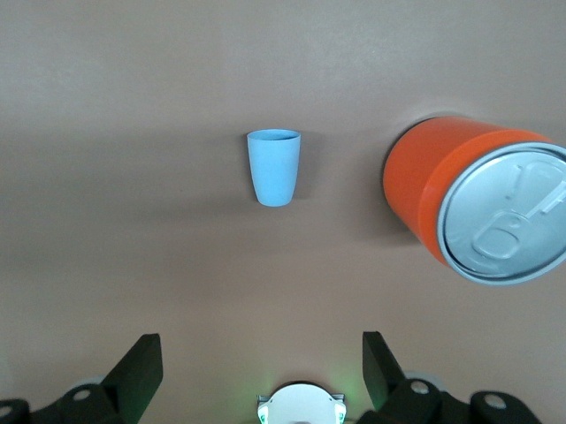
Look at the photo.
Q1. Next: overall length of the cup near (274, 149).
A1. Roughly 11.9 centimeters.

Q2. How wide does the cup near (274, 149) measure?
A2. Around 6.9 centimeters across.

